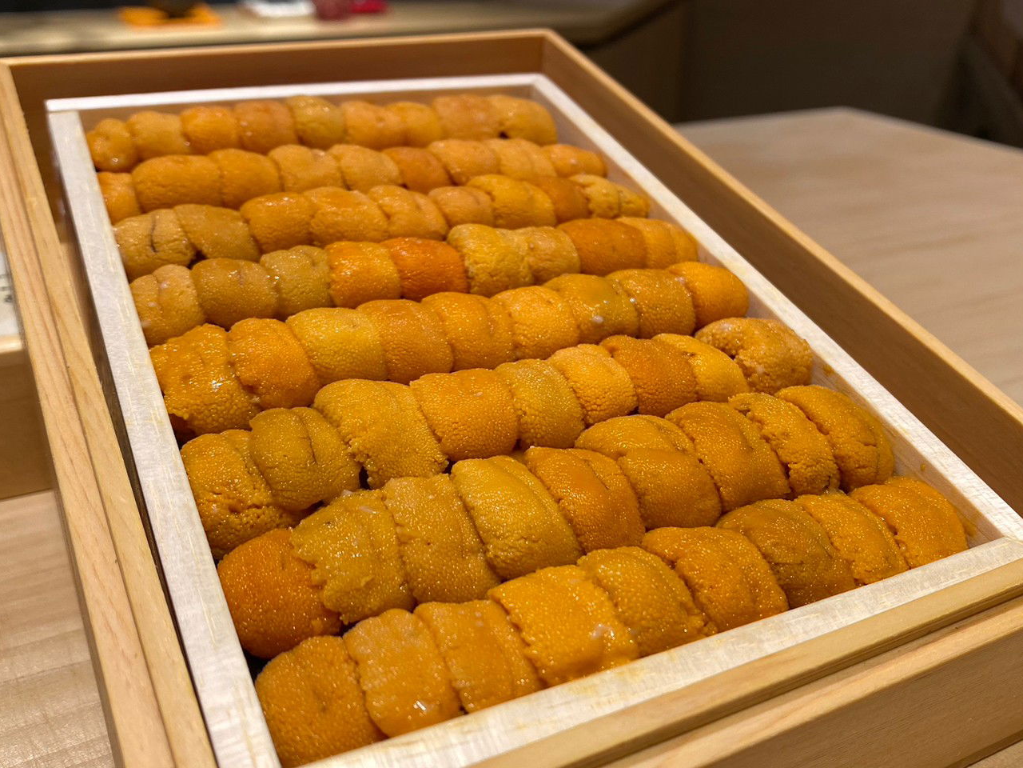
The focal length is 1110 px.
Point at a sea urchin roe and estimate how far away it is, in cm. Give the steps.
Position in the image: (566, 623)
Edge pixels: (503, 582), (623, 663)
Apparent size = sqrt((623 - 503)**2 + (663 - 582)**2) = 145 px
True size ~ 3.0 cm
Depth = focal length * true size / apparent size = 1110 * 3.0 / 145 = 23.0 cm
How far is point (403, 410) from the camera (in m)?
0.265
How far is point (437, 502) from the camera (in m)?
0.244
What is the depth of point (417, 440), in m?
0.262
